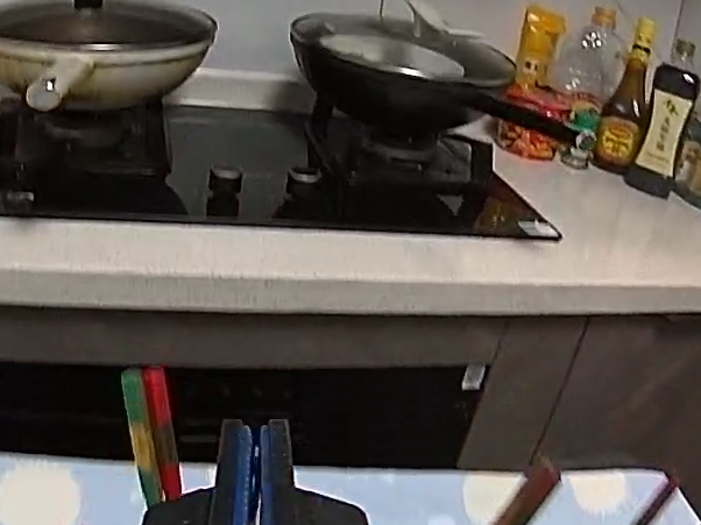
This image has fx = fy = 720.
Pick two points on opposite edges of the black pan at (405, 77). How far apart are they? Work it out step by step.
Actual size: about 15.0 cm
Edge pixels: (426, 138), (434, 26)
Apparent size = sqrt((434 - 426)^2 + (138 - 26)^2) = 112 px
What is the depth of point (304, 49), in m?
0.919
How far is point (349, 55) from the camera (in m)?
0.876
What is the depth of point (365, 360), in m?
0.779
